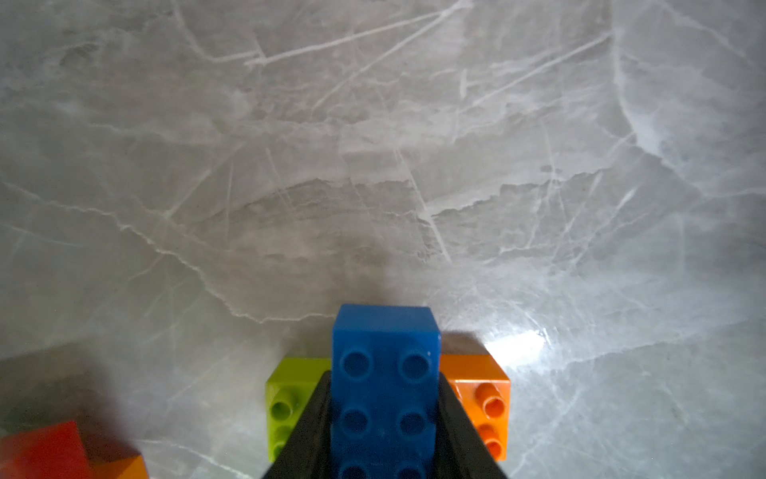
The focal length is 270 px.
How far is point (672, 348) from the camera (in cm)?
12.3
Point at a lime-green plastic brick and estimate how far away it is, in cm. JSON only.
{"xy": [291, 384], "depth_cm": 10.6}
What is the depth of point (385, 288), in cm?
12.1
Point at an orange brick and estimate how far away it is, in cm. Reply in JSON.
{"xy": [480, 383], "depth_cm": 10.4}
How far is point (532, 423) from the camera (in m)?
0.126
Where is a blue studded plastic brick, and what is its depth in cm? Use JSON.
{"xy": [387, 340], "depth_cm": 7.7}
